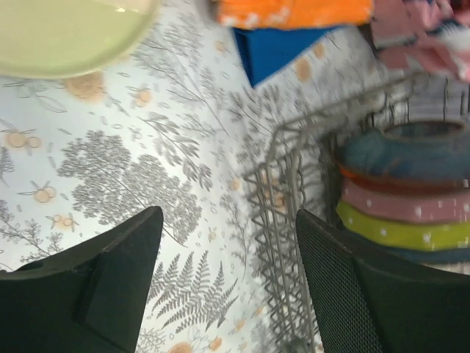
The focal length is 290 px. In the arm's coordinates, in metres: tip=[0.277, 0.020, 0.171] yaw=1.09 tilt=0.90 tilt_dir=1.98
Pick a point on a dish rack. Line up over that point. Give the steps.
Dish rack: at (297, 176)
Where the gripper would land: (126, 169)
Error right in the picture ≈ 0.235 m
Error up in the picture ≈ -0.037 m
Picture right, in the arm's axes = (cos(yaw), sin(yaw)) = (cos(1.09), sin(1.09)) = (0.462, 0.887)
Picture up, in the arm's axes = (-sin(yaw), cos(yaw)) = (-0.887, 0.462)
Move = error right × picture right + error up × picture up = 0.235 × (0.462, 0.887) + (-0.037) × (-0.887, 0.462) = (0.141, 0.191) m
Goal = tip + move = (0.277, 0.020) + (0.141, 0.191) = (0.418, 0.211) m
Length of the move = √(0.141² + 0.191²) = 0.237 m
Lined up already (within 0.02 m)? 0.237 ≥ 0.02, so no
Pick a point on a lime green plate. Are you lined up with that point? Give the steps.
Lime green plate: at (51, 38)
Where the gripper would land: (126, 169)
Error right in the picture ≈ -0.050 m
Error up in the picture ≈ 0.104 m
Picture right, in the arm's axes = (cos(yaw), sin(yaw)) = (cos(1.09), sin(1.09)) = (0.462, 0.887)
Picture up, in the arm's axes = (-sin(yaw), cos(yaw)) = (-0.887, 0.462)
Move = error right × picture right + error up × picture up = -0.050 × (0.462, 0.887) + 0.104 × (-0.887, 0.462) = (-0.115, 0.004) m
Goal = tip + move = (0.277, 0.020) + (-0.115, 0.004) = (0.162, 0.024) m
Length of the move = √((-0.115)² + 0.004²) = 0.115 m
Lined up (within 0.02 m)? 0.115 ≥ 0.02, so no
